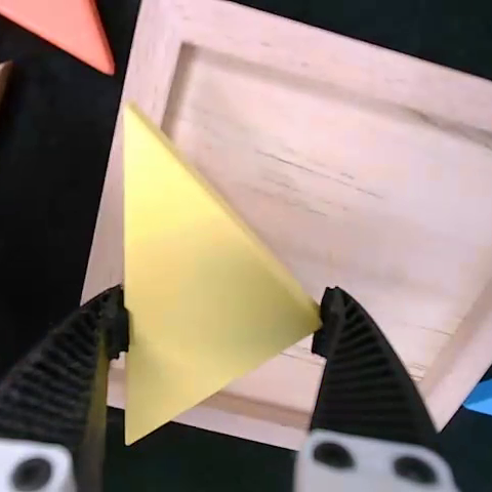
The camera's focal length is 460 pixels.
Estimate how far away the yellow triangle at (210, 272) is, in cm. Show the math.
Actual size ≈ 4.0 cm
Edges: (123, 274), (287, 272)
Apparent size = √((287 − 123)² + (274 − 272)²) = 164 px
Distance = focal length × actual size ÷ apparent size = 460 × 4.0 ÷ 164 = 11.2 cm
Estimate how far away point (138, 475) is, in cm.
18.2
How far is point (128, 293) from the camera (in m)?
0.115
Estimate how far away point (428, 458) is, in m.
0.074
